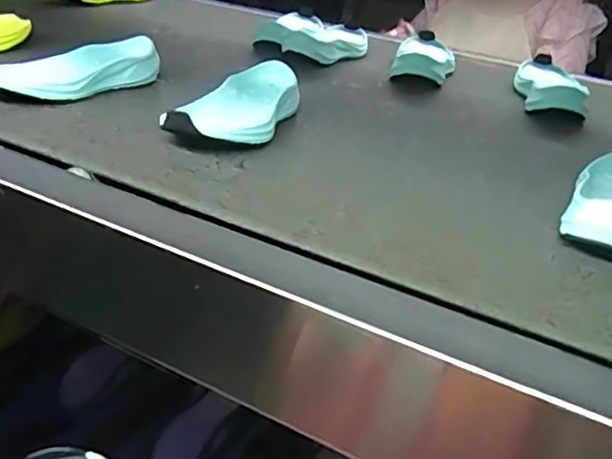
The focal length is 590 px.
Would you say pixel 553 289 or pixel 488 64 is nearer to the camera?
pixel 553 289

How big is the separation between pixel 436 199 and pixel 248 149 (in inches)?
6.55

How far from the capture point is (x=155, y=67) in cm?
65.3

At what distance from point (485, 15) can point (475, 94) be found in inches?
26.03

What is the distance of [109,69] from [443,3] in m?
1.03

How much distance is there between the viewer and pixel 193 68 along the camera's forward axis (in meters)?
0.75

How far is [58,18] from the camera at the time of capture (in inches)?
37.39

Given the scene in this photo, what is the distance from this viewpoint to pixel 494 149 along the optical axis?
1.876 feet

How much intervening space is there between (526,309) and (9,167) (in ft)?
1.20

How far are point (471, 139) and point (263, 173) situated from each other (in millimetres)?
239

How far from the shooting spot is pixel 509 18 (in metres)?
1.26

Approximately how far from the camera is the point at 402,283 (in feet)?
1.14

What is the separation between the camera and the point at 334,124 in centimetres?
60.1

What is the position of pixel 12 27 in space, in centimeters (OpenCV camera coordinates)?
(-36.0, -24.8, 72.2)

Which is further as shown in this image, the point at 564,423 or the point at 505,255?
the point at 564,423

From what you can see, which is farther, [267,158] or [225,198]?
[267,158]

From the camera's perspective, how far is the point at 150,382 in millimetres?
831

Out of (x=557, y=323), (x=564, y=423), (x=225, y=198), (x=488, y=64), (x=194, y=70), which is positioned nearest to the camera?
(x=557, y=323)

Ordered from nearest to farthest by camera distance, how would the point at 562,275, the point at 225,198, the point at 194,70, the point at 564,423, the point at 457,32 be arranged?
1. the point at 562,275
2. the point at 225,198
3. the point at 564,423
4. the point at 194,70
5. the point at 457,32

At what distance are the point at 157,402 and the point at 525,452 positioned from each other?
0.48 meters

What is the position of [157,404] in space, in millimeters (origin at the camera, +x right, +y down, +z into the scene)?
(-206, 242, 813)

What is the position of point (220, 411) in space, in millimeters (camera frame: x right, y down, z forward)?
(-117, 250, 805)

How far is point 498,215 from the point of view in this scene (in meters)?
0.45
